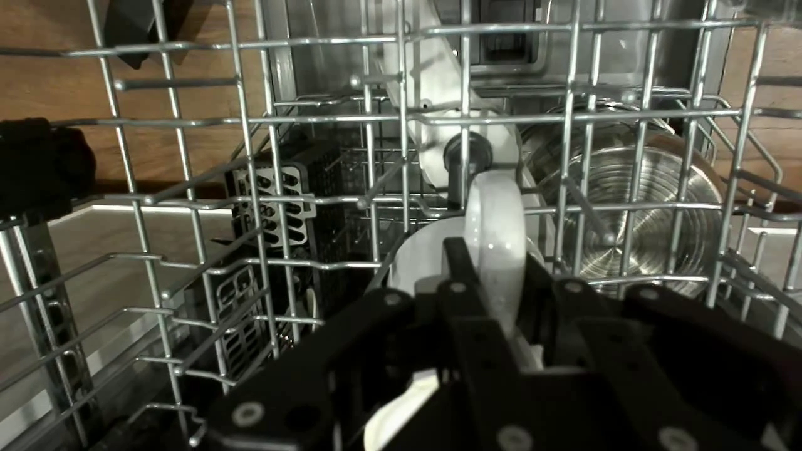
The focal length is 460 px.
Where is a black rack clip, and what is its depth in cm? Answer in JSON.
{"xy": [48, 165], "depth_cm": 26.5}
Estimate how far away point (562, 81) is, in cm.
60.8
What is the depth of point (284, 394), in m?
0.088
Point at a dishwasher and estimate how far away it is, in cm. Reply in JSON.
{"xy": [146, 242], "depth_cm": 31.0}
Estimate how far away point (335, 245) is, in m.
0.562
